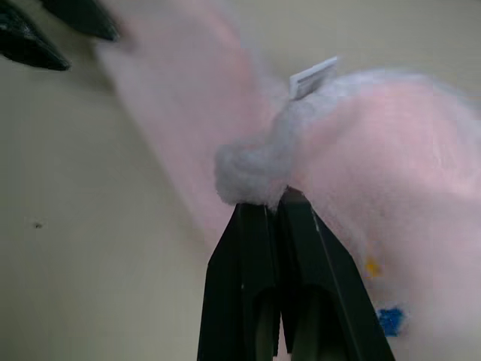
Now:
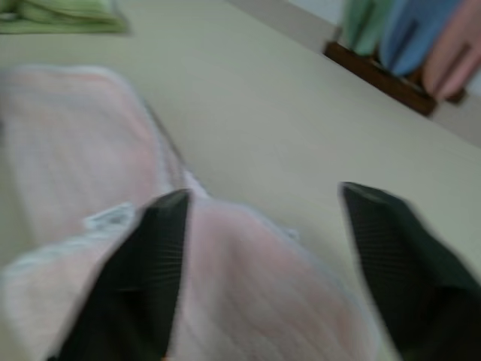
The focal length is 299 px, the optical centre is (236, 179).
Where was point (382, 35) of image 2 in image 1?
out of view
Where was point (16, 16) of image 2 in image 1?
out of view
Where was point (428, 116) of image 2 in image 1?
out of view
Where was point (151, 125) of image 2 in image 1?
[223, 33]
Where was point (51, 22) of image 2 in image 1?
out of view
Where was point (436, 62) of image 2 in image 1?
out of view
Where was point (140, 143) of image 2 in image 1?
[215, 52]
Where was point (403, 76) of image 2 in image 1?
out of view
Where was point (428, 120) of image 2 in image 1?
out of view
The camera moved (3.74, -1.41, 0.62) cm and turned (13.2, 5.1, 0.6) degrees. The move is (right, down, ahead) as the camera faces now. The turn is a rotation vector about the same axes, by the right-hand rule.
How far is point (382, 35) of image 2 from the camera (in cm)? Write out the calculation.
In image 1: out of view, so can't triangulate
Depth by eye ≈ 41.7 cm
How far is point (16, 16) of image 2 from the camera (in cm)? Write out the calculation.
In image 1: out of view, so can't triangulate
Depth by eye ≈ 34.2 cm
